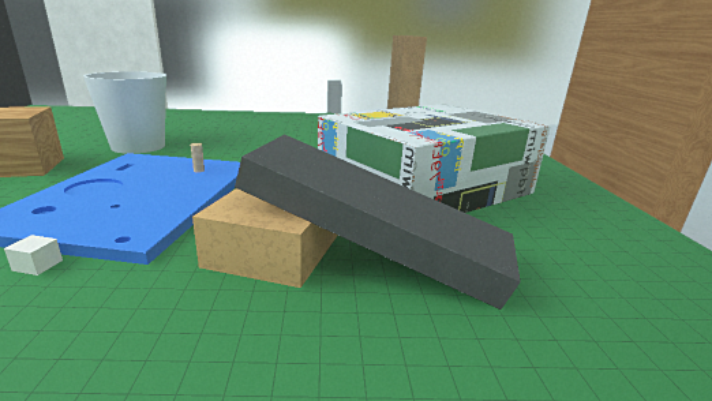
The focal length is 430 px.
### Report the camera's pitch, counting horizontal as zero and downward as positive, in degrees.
21°

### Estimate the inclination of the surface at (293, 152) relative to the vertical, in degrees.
73°

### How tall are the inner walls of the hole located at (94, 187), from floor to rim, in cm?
0.3 centimetres

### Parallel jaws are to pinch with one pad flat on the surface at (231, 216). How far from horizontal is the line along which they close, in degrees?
88°

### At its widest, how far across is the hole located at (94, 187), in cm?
4.6 centimetres

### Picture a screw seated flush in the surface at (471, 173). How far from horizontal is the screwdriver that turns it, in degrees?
0°

